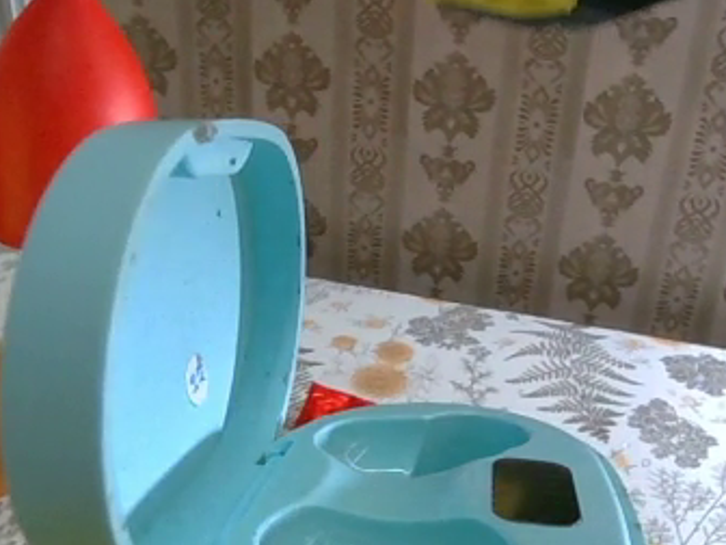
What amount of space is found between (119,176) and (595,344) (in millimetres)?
629

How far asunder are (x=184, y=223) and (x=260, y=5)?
663mm

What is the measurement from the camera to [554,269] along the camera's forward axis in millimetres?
729

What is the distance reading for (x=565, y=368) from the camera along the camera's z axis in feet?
2.044

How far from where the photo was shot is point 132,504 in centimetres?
7.3

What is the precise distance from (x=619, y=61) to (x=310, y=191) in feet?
0.946

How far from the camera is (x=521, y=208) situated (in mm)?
715

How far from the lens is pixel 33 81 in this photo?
0.365m

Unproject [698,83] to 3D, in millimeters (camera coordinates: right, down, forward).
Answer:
(258, -145, 633)

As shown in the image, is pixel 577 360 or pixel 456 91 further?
pixel 456 91

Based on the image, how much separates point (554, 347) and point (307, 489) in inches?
23.27

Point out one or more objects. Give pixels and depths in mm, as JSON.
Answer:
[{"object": "small dark square", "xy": [532, 489], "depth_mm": 80}]

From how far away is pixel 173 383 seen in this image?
8.3 cm

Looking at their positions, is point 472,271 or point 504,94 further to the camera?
point 472,271

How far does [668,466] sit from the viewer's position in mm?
525

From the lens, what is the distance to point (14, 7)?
0.740m

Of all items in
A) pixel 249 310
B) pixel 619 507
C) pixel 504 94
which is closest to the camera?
pixel 619 507

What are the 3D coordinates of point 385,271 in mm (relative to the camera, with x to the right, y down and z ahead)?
(22, -1, 778)
